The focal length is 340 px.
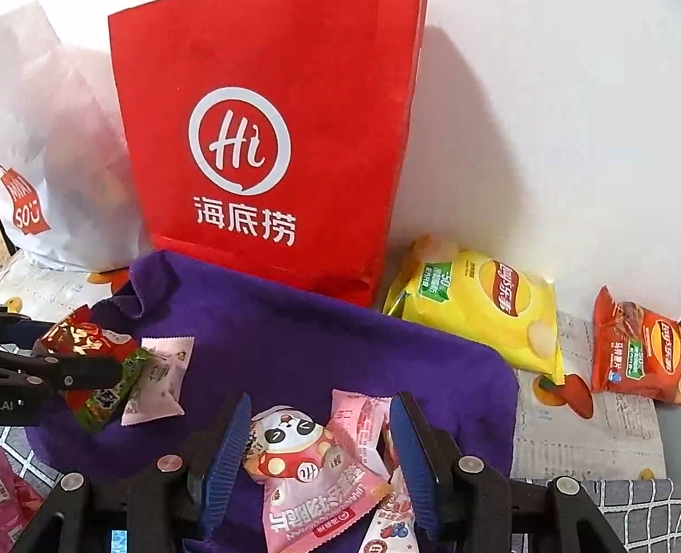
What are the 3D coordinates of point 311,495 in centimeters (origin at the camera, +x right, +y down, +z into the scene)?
(-1.4, 11.3, 15.0)

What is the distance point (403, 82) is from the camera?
0.527 feet

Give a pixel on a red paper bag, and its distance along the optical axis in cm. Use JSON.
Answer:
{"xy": [270, 145], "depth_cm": 21.3}

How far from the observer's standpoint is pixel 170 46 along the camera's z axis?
17.3 cm

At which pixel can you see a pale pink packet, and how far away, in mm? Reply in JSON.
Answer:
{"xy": [162, 377], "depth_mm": 212}

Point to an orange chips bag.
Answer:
(640,350)

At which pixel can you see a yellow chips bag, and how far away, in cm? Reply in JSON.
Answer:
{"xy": [486, 299], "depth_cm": 28.6}

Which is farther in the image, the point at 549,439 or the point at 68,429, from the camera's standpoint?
the point at 549,439

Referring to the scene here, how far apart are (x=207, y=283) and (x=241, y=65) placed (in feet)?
0.63

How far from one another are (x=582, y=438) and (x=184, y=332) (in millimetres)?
377

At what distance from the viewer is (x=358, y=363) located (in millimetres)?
264

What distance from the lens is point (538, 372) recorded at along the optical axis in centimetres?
26.6

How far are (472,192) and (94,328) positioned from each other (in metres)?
0.33

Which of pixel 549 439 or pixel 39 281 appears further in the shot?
pixel 39 281

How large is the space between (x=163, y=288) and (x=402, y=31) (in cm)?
28.8

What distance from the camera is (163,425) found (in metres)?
0.20

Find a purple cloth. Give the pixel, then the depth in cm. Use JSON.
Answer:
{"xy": [313, 334], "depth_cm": 28.2}

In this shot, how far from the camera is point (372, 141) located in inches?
7.51

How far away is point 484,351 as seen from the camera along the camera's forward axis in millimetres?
252

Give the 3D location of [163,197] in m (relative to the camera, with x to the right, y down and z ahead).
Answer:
(-0.155, -0.073, 0.268)

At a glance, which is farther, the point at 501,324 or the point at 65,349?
the point at 501,324

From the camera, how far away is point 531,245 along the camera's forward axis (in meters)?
0.32

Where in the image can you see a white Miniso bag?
(36,155)
